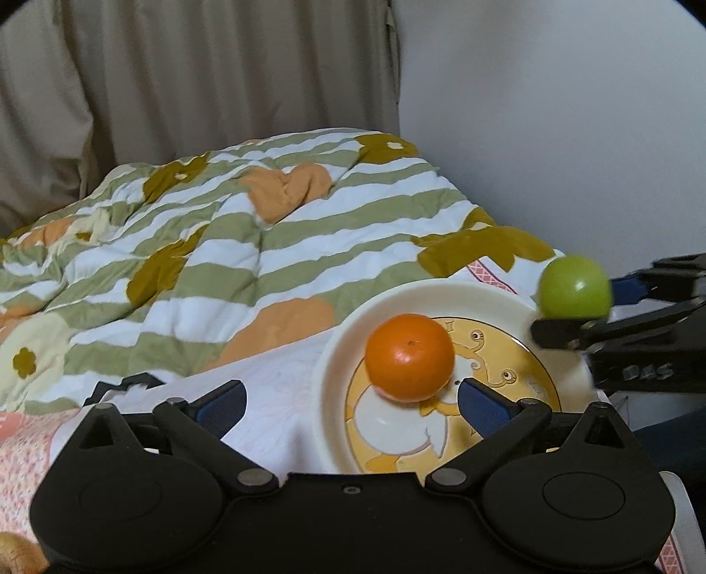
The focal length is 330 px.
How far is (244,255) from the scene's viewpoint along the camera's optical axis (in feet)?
1.92

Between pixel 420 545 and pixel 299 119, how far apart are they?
4.459 feet

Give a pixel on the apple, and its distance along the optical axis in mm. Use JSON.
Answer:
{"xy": [574, 287], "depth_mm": 159}

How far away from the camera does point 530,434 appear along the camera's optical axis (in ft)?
0.25

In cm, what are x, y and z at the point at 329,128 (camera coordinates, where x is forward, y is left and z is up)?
(109.7, 8.8, 66.9)

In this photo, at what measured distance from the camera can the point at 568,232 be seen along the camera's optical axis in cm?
63.3

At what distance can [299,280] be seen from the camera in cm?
56.7

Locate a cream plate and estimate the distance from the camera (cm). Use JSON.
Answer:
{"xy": [340, 349], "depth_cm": 22.3}

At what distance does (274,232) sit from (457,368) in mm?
539

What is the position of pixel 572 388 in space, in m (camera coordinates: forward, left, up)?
(0.203, -0.164, -0.060)

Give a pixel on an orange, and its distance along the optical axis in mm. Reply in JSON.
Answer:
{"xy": [409, 356], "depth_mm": 197}

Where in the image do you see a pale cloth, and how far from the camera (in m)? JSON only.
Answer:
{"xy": [274, 380], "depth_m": 0.245}

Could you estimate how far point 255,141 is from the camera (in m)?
1.00

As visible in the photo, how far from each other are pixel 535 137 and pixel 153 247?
913 millimetres

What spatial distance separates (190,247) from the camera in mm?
602

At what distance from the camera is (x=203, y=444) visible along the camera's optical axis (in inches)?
2.87

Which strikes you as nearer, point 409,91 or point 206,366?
point 206,366

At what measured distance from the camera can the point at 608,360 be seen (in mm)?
113

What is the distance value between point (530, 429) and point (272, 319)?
42.6 cm

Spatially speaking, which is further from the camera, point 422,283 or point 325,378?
point 422,283

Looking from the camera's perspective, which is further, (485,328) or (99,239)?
(99,239)
